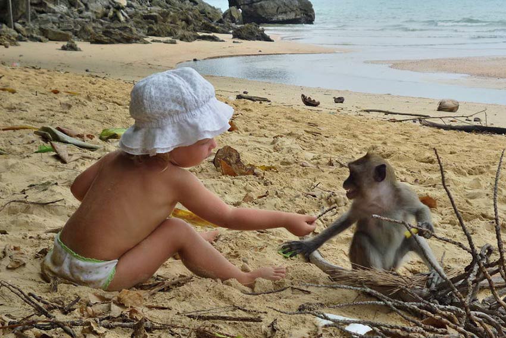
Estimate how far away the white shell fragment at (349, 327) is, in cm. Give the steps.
Opposite edges: (315, 318), (372, 329)
Actual size: about 30.3 cm
Size in the image = sqrt((372 - 315)^2 + (329 - 318)^2) = 58 px
Focal length: about 570 px
Distance = focal length * actual size / size in the image = 570 * 30.3 / 58 = 297.8 cm
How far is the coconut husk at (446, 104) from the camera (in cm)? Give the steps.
Opposite edges: (437, 104), (459, 106)
Actual size: about 38.2 cm
Size in the image = sqrt((459 - 437)^2 + (106 - 104)^2) = 22 px
Distance = focal length * actual size / size in the image = 570 * 38.2 / 22 = 989.7 cm
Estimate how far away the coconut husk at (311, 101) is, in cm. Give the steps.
Opposite edges: (300, 96), (319, 105)
Actual size: about 36.6 cm
Size in the image = sqrt((319 - 300)^2 + (105 - 96)^2) = 21 px
Distance = focal length * actual size / size in the image = 570 * 36.6 / 21 = 993.4 cm
